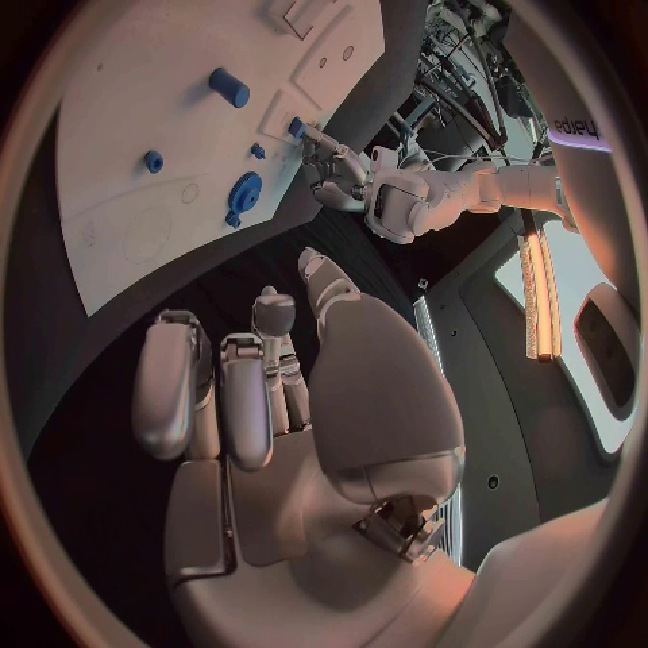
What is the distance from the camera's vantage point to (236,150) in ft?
0.569

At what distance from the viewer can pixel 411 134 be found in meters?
0.897

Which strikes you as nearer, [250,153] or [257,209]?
[250,153]

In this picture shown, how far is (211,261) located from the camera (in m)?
0.323

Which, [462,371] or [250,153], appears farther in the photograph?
[462,371]

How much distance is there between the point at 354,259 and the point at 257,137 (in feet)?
5.924

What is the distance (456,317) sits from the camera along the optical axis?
174.7cm

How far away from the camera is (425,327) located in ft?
6.842

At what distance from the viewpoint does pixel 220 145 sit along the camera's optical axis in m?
0.145

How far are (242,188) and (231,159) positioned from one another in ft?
0.152

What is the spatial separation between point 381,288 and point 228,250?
6.543 ft

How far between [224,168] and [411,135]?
4.521 feet

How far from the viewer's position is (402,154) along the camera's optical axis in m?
1.165

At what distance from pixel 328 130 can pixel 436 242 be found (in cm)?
258.7

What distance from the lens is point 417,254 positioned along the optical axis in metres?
2.296

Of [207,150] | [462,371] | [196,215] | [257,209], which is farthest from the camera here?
[462,371]

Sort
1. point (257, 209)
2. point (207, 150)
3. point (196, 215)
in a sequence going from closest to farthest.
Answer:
point (207, 150), point (196, 215), point (257, 209)

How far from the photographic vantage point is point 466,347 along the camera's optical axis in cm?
146.5

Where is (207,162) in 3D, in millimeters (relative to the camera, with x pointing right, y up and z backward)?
(-122, 141, -146)

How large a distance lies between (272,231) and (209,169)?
34.4cm

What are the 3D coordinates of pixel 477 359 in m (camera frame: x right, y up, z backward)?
(1.471, -0.272, -1.300)

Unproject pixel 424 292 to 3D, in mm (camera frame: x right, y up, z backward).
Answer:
(1579, 374, -2443)
